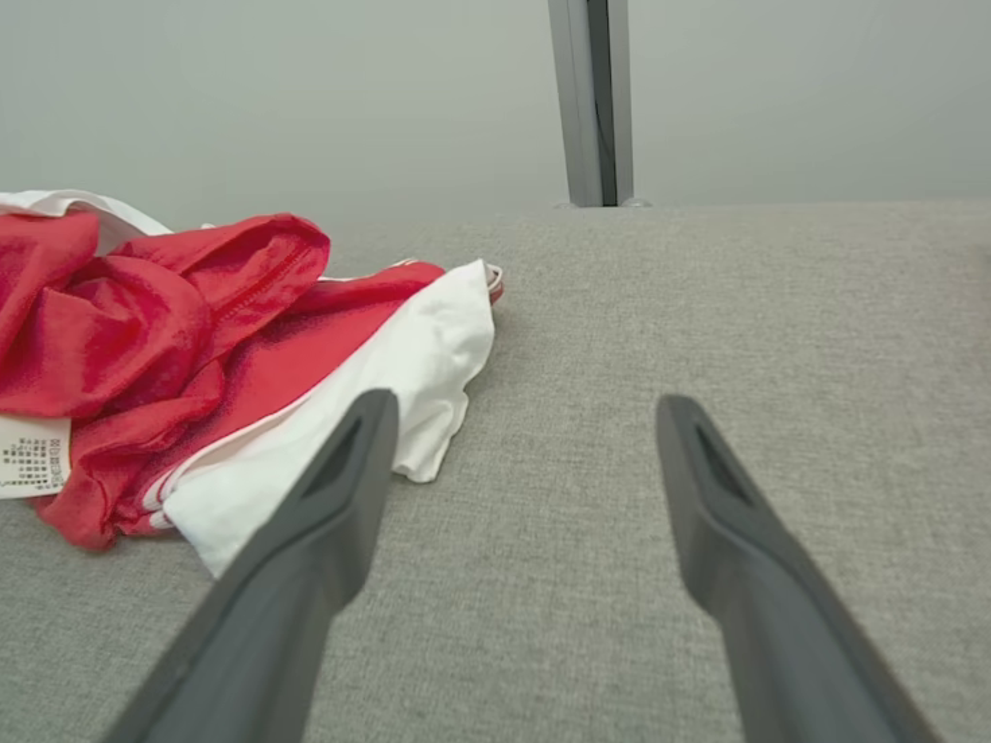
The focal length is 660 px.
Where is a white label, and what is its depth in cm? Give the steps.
Location: (26, 442)
Opposite edges: (24, 497), (27, 417)
Span in pixels = sqrt((27 - 24)^2 + (497 - 417)^2) = 80 px
Actual span ≈ 2.8 cm
Distance = focal length * actual span / span in pixels = 660 * 2.8 / 80 = 23.1 cm
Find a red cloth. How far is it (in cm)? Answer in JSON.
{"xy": [156, 341], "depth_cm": 23.8}
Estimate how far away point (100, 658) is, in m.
0.187
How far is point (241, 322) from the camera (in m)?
0.269
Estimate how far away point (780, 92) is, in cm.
61.1
